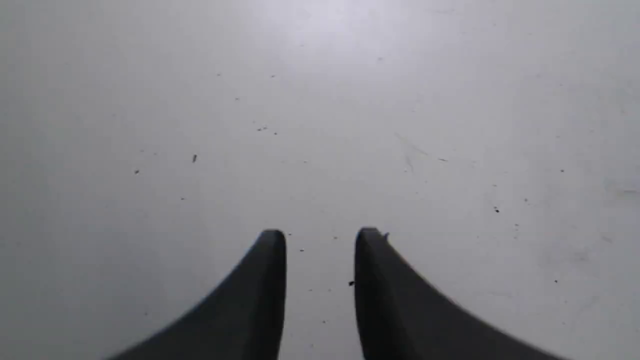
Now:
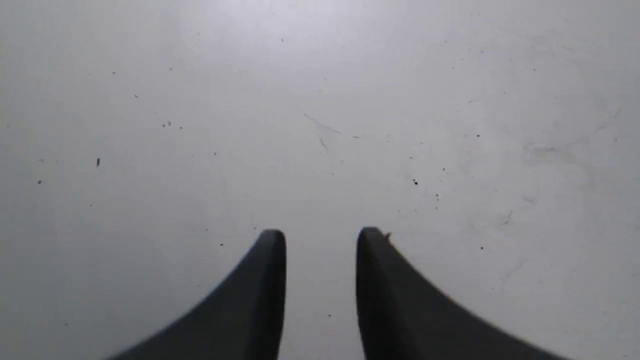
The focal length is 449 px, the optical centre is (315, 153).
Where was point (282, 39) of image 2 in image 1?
[378, 58]
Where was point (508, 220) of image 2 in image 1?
[583, 257]
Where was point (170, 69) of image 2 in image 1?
[271, 76]
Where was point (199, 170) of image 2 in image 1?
[289, 175]
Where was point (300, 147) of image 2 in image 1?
[386, 163]
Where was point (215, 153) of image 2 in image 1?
[305, 160]
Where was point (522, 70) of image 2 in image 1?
[609, 111]
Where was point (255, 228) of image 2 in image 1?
[336, 236]
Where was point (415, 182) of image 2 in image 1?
[496, 209]
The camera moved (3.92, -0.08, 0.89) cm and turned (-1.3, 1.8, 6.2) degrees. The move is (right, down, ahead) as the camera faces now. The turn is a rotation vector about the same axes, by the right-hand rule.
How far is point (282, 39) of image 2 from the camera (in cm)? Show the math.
In image 1: (378, 58)
Lens distortion: small
Without the rotation = (378, 58) rotated by (1.3, -1.8, -6.2) degrees = (353, 42)
Shift in x = 353 - 282 = 71 px
Pixels from centre = 353 - 315 = 38 px
Depth = (focal length * move right - pixels from centre * move ahead) / shift = (449 * 3.92 - 38 * 0.89) / 71 = (1760.08 - 33.82) / 71 = 1726.26 / 71 = 24.3 cm
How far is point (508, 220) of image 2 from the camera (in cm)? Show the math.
In image 1: (583, 257)
Lens distortion: small
Without the rotation = (583, 257) rotated by (1.3, -1.8, -6.2) degrees = (572, 216)
Shift in x = 572 - 508 = 64 px
Pixels from centre = 572 - 315 = 257 px
Depth = (focal length * move right - pixels from centre * move ahead) / shift = (449 * 3.92 - 257 * 0.89) / 64 = (1760.08 - 228.73) / 64 = 1531.35 / 64 = 23.9 cm
